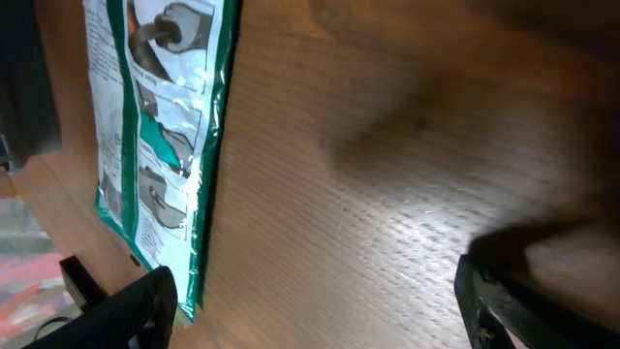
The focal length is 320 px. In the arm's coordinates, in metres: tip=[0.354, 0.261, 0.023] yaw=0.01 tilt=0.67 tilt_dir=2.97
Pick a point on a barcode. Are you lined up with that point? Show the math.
Barcode: at (112, 197)
Going straight down, the gripper lands at: (363, 242)
Error right in the image ≈ -0.209 m
Error up in the image ≈ -0.031 m (measured in the arm's xy plane; from this camera angle, the point appears above the landing spot)
Image right, in the arm's axes = (cos(yaw), sin(yaw)) = (cos(0.01), sin(0.01)) = (1.000, 0.010)
Image up, in the arm's axes = (-sin(yaw), cos(yaw)) = (-0.010, 1.000)
Move = error right × image right + error up × image up = -0.209 × (1.000, 0.010) + (-0.031) × (-0.010, 1.000) = (-0.209, -0.033) m
Goal = tip + move = (0.354, 0.261) + (-0.209, -0.033) = (0.145, 0.228) m
Distance to move = √((-0.209)² + (-0.033)²) = 0.212 m
Lined up (within 0.02 m)? 0.212 ≥ 0.02, so no
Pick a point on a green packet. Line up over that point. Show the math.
Green packet: at (158, 40)
Going straight down, the gripper lands at: (363, 242)
Error right in the image ≈ -0.100 m
Error up in the image ≈ 0.076 m
Image right, in the arm's axes = (cos(yaw), sin(yaw)) = (cos(0.01), sin(0.01)) = (1.000, 0.010)
Image up, in the arm's axes = (-sin(yaw), cos(yaw)) = (-0.010, 1.000)
Move = error right × image right + error up × image up = -0.100 × (1.000, 0.010) + 0.076 × (-0.010, 1.000) = (-0.101, 0.075) m
Goal = tip + move = (0.354, 0.261) + (-0.101, 0.075) = (0.253, 0.336) m
Distance to move = √((-0.101)² + 0.075²) = 0.126 m
Lined up to begin with (within 0.02 m)? 0.126 ≥ 0.02, so no
